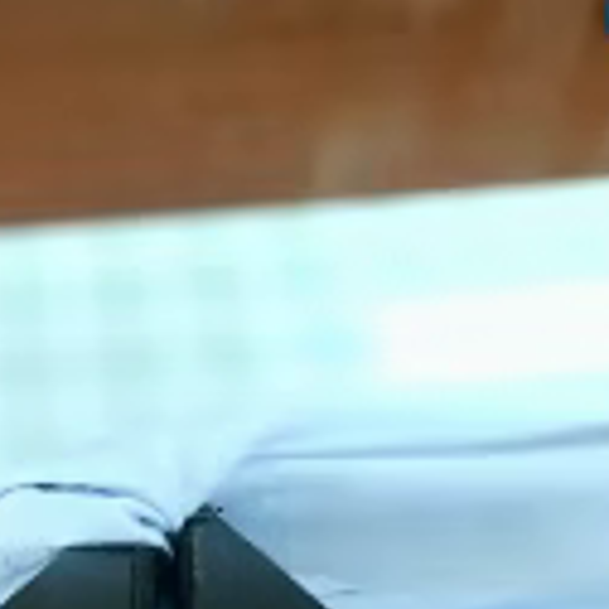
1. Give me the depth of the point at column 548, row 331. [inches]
35.9 in
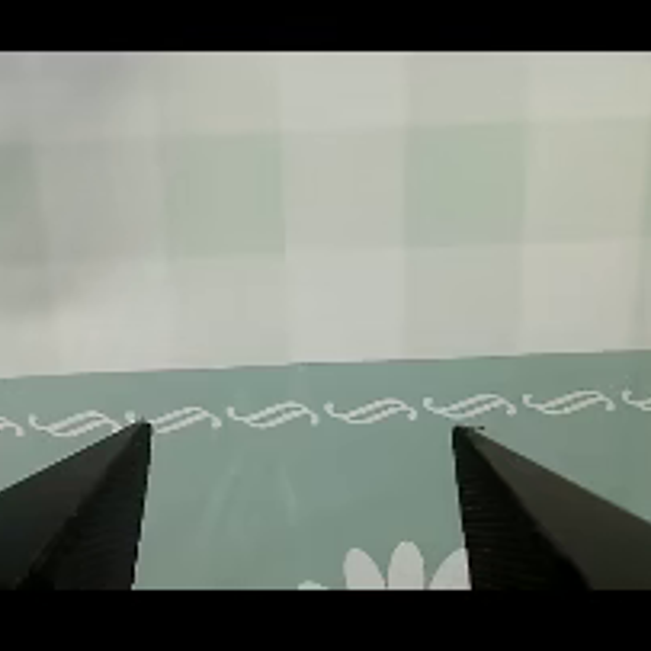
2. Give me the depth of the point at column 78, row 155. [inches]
9.5 in
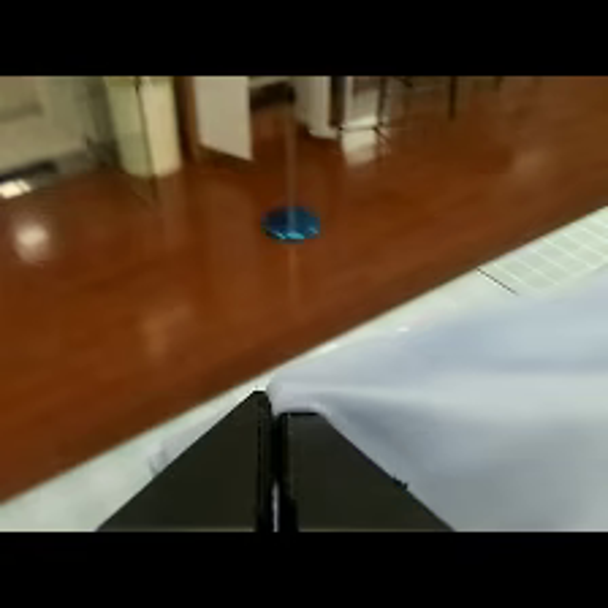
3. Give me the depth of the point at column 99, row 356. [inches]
40.3 in
